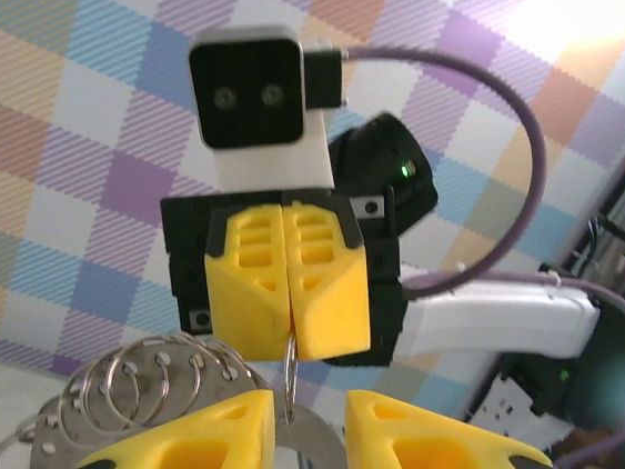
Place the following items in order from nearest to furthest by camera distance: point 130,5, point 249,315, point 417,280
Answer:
1. point 249,315
2. point 417,280
3. point 130,5

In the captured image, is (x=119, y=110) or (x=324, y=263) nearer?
(x=324, y=263)

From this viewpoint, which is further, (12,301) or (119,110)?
(12,301)

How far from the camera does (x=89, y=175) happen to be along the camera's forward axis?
0.607 m

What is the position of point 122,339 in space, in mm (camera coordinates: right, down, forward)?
(-307, 170, 693)

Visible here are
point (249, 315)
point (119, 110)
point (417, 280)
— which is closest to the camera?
point (249, 315)

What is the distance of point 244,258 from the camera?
135 mm

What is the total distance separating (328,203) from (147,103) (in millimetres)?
507

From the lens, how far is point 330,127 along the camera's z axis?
622mm

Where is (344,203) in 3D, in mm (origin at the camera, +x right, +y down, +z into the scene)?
(12, -11, 163)

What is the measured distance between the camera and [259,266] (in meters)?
0.135

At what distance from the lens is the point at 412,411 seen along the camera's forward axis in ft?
0.255

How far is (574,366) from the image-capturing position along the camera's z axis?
0.367 metres

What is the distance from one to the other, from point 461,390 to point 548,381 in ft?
1.482

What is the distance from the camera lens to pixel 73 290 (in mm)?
657

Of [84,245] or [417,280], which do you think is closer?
[417,280]

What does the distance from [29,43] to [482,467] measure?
675 millimetres

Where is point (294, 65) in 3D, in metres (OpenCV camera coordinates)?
(-0.007, -0.062, 0.162)

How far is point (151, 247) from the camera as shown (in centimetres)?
65.1

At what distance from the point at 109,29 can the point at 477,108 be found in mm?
511

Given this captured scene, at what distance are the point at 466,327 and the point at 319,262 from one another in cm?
22.5

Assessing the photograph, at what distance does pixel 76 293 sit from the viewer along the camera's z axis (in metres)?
0.660
